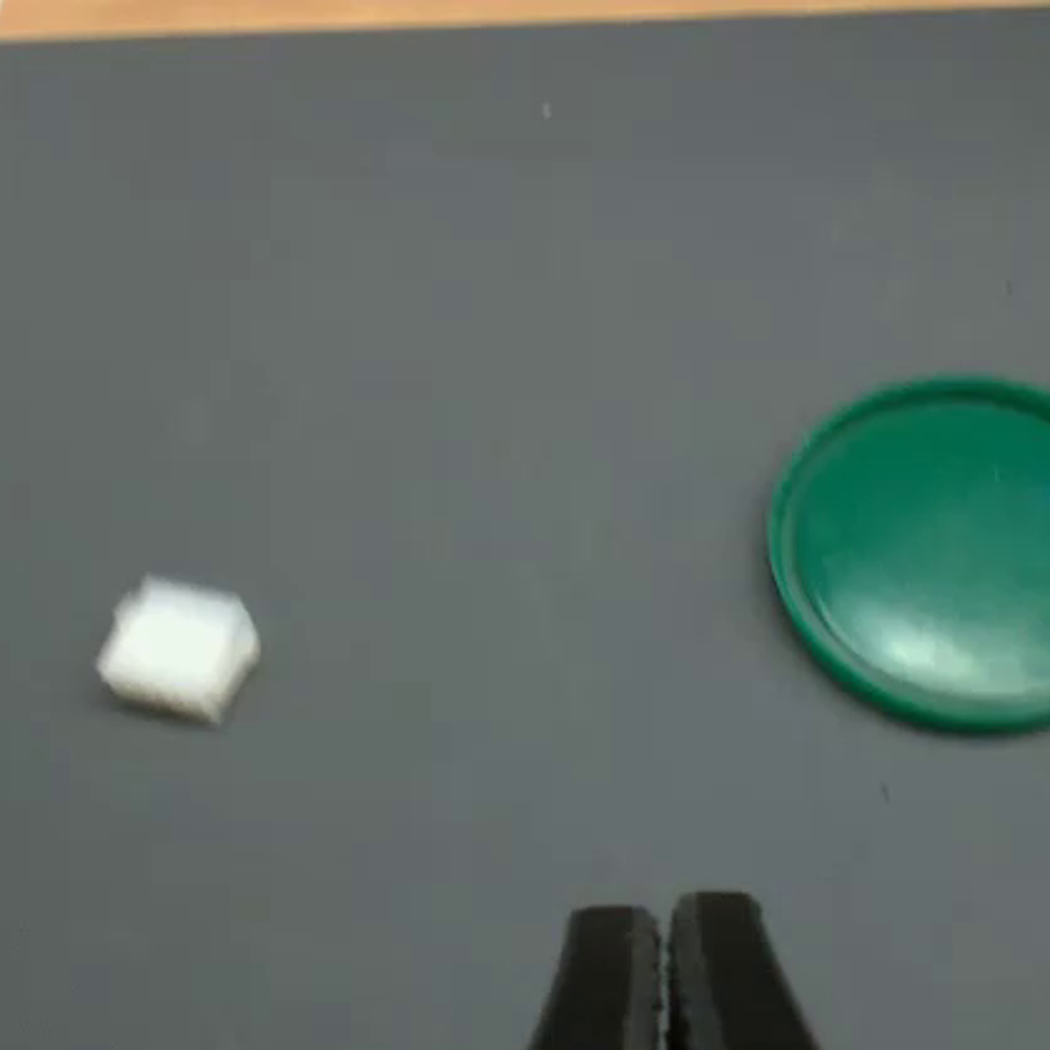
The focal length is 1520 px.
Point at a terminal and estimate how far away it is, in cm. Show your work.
Location: (179, 647)
Edges: (109, 630), (254, 667)
Apparent size = sqrt((254 - 109)^2 + (667 - 630)^2) = 150 px
Physical size: about 3.1 cm
Depth = focal length * physical size / apparent size = 1520 * 3.1 / 150 = 31.4 cm
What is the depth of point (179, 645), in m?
0.318
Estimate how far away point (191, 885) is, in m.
0.304
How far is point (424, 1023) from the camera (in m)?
0.286
